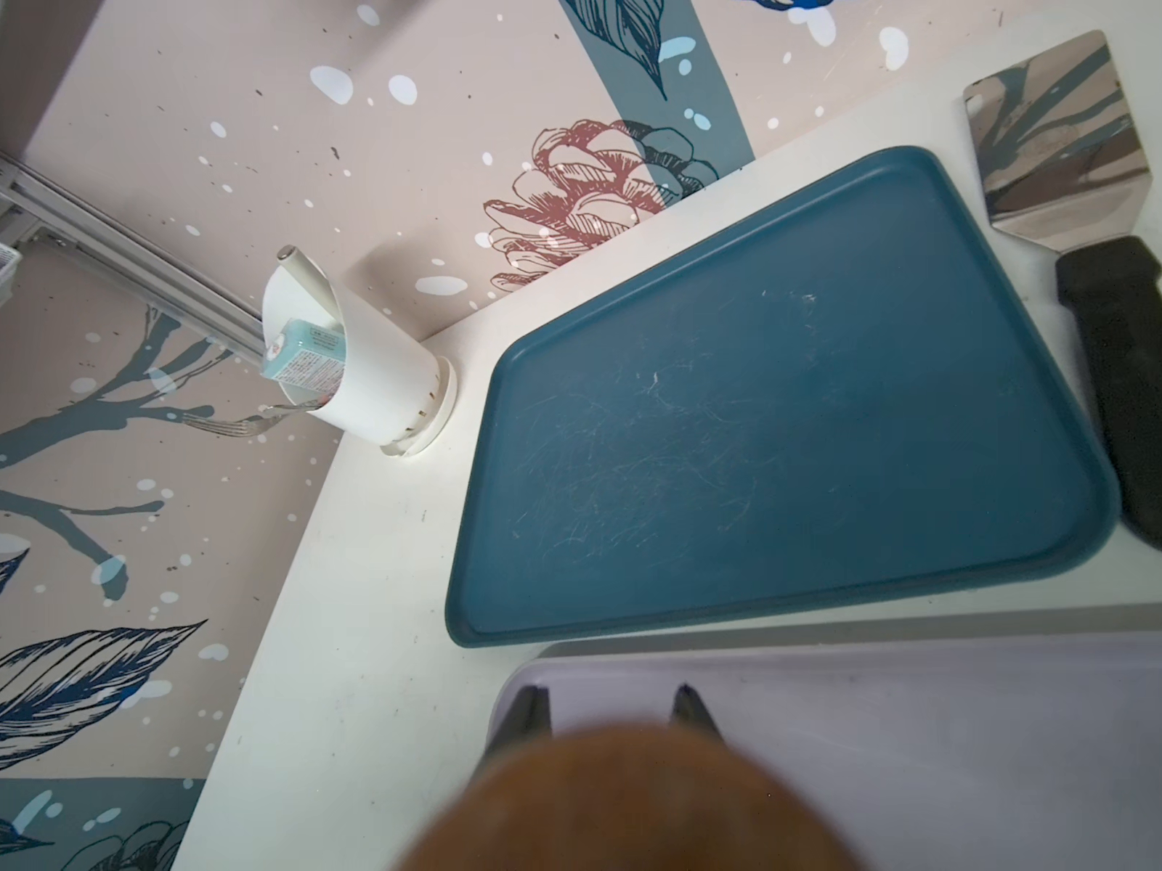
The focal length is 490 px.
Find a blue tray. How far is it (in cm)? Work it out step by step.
Position in the image: (797, 427)
Opposite edges: (449, 631), (1033, 328)
Span in the image = √((1033 − 449)² + (631 − 328)²) = 658 px
True span ≈ 38.4 cm
Distance = focal length × true span ÷ span in the image = 490 × 38.4 ÷ 658 = 28.6 cm
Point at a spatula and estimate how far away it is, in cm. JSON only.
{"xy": [1063, 168], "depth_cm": 26.0}
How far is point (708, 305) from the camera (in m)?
0.362
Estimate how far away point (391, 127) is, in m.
0.448
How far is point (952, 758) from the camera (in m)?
0.183
